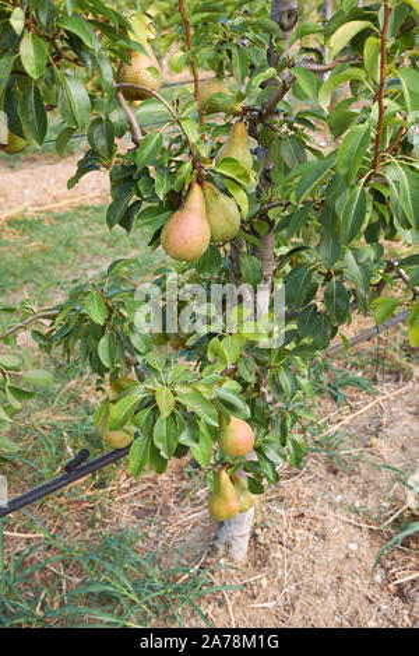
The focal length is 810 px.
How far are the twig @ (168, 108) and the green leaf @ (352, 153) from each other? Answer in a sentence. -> The green leaf @ (352, 153) lies at a distance from the twig @ (168, 108) of about 288 millimetres.
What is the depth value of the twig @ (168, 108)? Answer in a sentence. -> Measured from the camera, the twig @ (168, 108) is 1107 millimetres away.
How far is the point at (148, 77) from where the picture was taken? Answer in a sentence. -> In camera coordinates, the point at (148, 77) has a depth of 1191 millimetres.
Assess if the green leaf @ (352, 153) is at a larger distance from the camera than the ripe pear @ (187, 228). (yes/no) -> No.
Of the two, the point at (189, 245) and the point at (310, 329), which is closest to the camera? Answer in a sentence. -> From the camera's viewpoint, the closer of the point at (189, 245) and the point at (310, 329) is the point at (189, 245).
